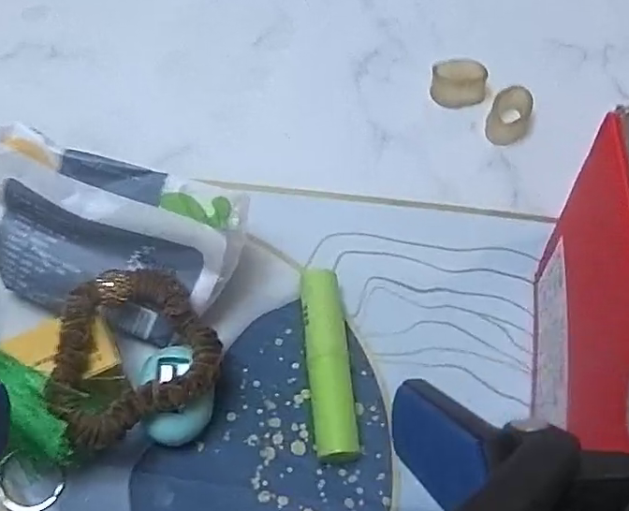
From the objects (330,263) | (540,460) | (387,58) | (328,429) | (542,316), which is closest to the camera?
(540,460)

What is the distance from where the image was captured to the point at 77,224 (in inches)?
10.84

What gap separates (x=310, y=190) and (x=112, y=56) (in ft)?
0.513

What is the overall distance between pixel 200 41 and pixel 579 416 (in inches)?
11.92

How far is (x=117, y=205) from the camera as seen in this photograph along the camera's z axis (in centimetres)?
26.8

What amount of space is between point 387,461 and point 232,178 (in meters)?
0.159

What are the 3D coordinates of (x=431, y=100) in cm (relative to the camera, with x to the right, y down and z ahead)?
(6.6, -8.5, 37.9)

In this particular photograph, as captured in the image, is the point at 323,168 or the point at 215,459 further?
the point at 323,168

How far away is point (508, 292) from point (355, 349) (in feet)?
0.255

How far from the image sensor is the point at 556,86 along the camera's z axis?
0.389 m

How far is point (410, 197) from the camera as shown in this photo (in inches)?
13.47

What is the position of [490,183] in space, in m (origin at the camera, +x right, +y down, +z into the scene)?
(0.090, -0.036, 0.348)

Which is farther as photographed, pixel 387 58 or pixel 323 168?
pixel 387 58

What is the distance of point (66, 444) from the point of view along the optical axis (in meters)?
0.238

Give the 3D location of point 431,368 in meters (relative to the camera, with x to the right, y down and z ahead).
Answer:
(0.050, 0.048, 0.293)

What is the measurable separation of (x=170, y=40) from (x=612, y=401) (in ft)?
1.067

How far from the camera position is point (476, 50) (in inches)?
15.91

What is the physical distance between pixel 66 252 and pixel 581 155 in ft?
0.880

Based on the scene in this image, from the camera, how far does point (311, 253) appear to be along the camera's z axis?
0.323 metres

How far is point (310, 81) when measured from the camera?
1.261 feet

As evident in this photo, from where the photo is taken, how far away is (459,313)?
0.307 m

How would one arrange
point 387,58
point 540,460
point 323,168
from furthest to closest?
point 387,58, point 323,168, point 540,460

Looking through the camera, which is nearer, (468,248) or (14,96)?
(468,248)
